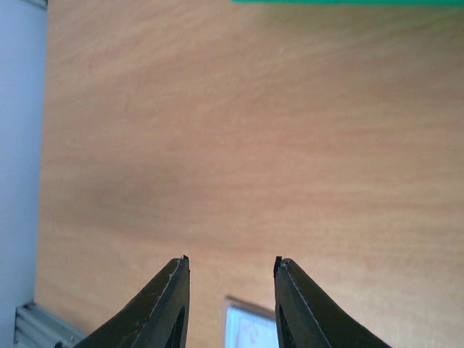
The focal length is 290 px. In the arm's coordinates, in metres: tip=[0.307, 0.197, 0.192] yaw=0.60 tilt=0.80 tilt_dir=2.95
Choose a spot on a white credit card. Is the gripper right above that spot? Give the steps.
White credit card: pixel (249, 329)
Where the gripper would land: (358, 226)
Offset right in the image: about -0.104 m
Offset up in the image: about -0.108 m
Image right, in the arm's axes = (cos(yaw), sin(yaw)) = (cos(0.60), sin(0.60)) = (0.825, 0.565)
Image up, in the arm's axes = (-sin(yaw), cos(yaw)) = (-0.565, 0.825)
Move = offset right * image right + offset up * image up = -0.104 * (0.825, 0.565) + (-0.108) * (-0.565, 0.825) = (-0.025, -0.148) m
New position = tip + move = (0.307, 0.197) + (-0.025, -0.148) = (0.282, 0.049) m
Distance to move = sqrt((-0.025)^2 + (-0.148)^2) = 0.150 m
Lined up (within 0.02 m)? 0.150 >= 0.02, so no
